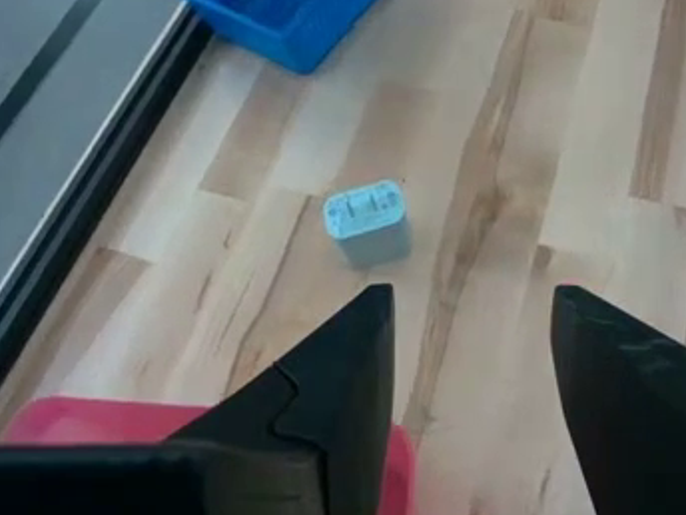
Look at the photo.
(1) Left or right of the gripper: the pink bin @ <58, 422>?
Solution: Left
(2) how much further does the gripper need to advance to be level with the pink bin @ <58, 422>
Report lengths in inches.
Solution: About 5.8 in
